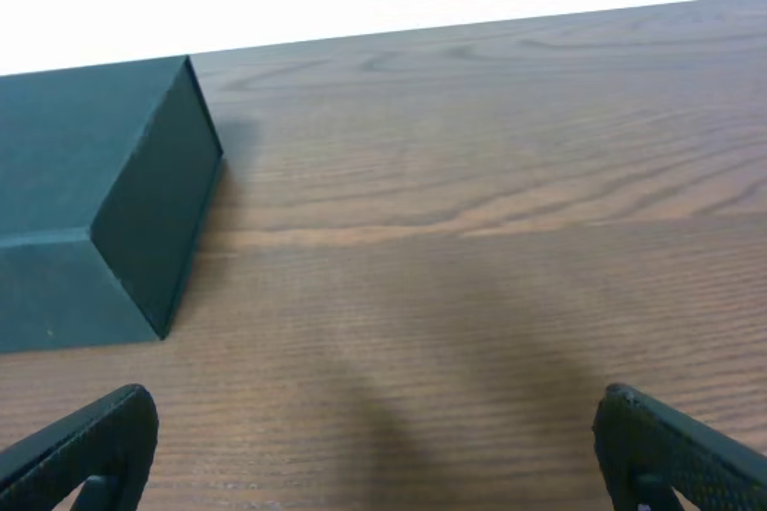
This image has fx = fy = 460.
<question>Right or left: which way to slide the gripper toward the eclipse box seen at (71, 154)?</question>
<answer>The eclipse box? left.</answer>
<question>How much more forward travel do the fingers need to be level with the eclipse box in millimeters? No need to be exact.</question>
<answer>166 mm more.</answer>
<question>Self-check: in my camera frame, up or down to aim at the eclipse box?</question>
<answer>Up from the camera's view.</answer>
